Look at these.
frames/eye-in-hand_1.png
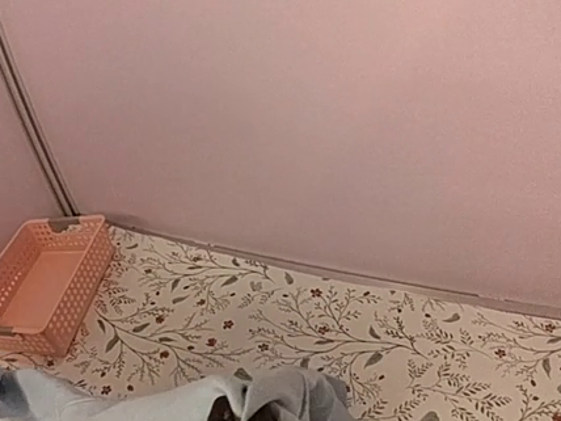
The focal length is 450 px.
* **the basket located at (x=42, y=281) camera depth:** 79.8cm
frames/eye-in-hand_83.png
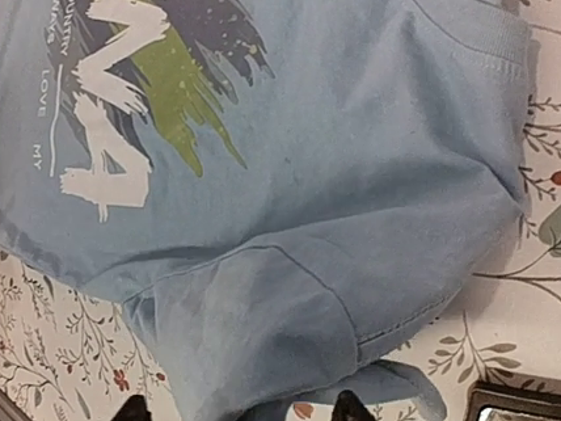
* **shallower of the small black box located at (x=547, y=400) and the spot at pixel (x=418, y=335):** the small black box located at (x=547, y=400)
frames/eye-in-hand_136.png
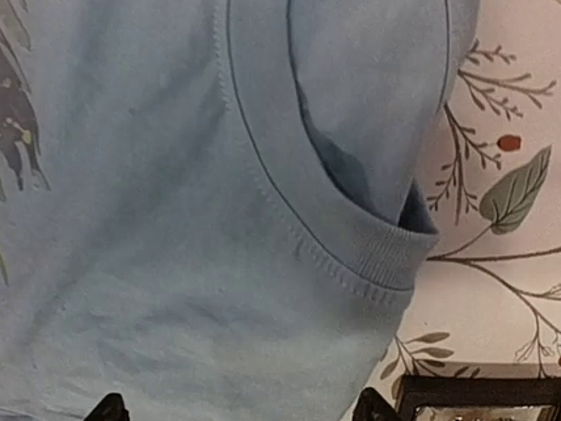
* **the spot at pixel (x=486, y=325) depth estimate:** 14.2cm
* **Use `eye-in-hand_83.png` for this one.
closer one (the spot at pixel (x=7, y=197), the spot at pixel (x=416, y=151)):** the spot at pixel (x=416, y=151)
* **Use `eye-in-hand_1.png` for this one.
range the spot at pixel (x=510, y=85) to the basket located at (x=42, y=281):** 86.2cm
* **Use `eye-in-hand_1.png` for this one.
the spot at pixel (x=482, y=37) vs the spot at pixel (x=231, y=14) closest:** the spot at pixel (x=482, y=37)
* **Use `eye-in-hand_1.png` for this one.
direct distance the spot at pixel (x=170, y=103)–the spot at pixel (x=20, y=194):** 47.5cm
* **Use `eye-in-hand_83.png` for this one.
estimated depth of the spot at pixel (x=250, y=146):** 22.5cm
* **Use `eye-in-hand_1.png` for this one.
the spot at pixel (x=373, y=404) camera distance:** 53.2cm
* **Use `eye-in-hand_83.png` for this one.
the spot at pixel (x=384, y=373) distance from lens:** 17.4cm
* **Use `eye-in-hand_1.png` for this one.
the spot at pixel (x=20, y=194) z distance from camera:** 88.2cm
